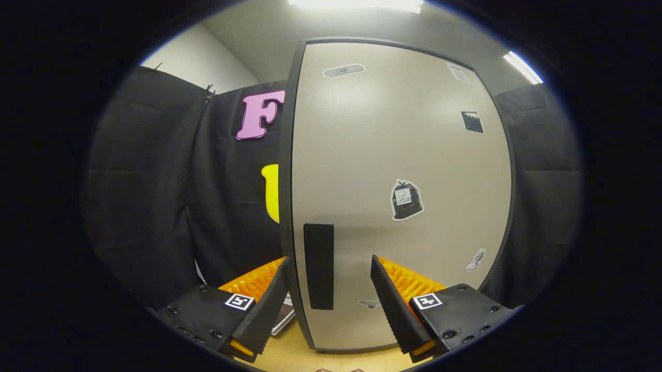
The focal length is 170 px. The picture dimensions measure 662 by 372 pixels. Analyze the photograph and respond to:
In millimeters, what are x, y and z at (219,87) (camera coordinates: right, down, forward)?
(-1005, -1038, 919)

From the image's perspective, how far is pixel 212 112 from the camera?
0.800 metres

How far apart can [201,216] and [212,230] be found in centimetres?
12.0

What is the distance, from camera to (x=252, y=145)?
851 millimetres

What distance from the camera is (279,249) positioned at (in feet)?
2.788

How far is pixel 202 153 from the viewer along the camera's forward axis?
0.784 m

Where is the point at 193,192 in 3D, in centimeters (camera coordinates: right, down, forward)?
(-87.0, 2.1, 77.0)

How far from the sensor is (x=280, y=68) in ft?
5.184

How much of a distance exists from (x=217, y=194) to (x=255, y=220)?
303 millimetres

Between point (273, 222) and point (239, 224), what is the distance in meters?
0.220

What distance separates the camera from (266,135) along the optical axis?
860mm

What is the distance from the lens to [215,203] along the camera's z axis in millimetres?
803

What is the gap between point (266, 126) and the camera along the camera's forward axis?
0.859 metres

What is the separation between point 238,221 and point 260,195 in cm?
22.9

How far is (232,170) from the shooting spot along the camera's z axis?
0.833m

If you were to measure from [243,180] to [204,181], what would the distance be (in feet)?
0.943

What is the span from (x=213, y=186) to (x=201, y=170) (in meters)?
0.152

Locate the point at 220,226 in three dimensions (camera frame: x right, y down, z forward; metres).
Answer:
(-0.675, 0.249, 0.809)
